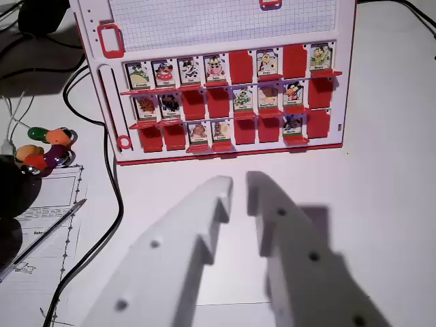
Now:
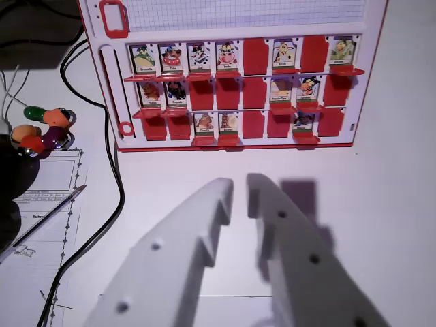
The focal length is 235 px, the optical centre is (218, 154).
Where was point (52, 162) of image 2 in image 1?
[54, 179]
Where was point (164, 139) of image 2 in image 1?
[160, 150]
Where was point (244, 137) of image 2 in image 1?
[237, 143]
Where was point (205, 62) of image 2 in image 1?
[195, 75]
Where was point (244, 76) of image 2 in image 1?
[232, 85]
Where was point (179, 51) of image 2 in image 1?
[171, 66]
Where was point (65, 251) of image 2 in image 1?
[65, 265]
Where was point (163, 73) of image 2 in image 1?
[157, 87]
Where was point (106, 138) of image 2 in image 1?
[105, 154]
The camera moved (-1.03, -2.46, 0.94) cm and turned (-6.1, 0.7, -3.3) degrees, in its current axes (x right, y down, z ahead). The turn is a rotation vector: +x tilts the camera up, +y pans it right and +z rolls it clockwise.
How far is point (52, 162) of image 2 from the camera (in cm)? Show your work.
Match in image 1: (54, 179)
Lens distortion: small
With the camera's turn undone = (54, 179) rotated by (6.1, -0.7, 3.3) degrees = (50, 144)
Shift in y = 144 - 162 = -18 px
Pixels from centre = 144 - 154 = -10 px
Depth = (focal length * move down - pixels from centre * move ahead) / shift = (235 * (-2.46) - (-10) * 0.94) / (-18) = (-578.1 - (-9.4)) / (-18) = -568.7 / (-18) = 31.6 cm
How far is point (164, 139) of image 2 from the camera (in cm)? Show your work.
Match in image 1: (160, 150)
Lens distortion: small
With the camera's turn undone = (160, 150) rotated by (6.1, -0.7, 3.3) degrees = (158, 121)
Shift in y = 121 - 139 = -18 px
Pixels from centre = 121 - 154 = -33 px
Depth = (focal length * move down - pixels from centre * move ahead) / shift = (235 * (-2.46) - (-33) * 0.94) / (-18) = (-578.1 - (-31.02)) / (-18) = -547.08 / (-18) = 30.4 cm
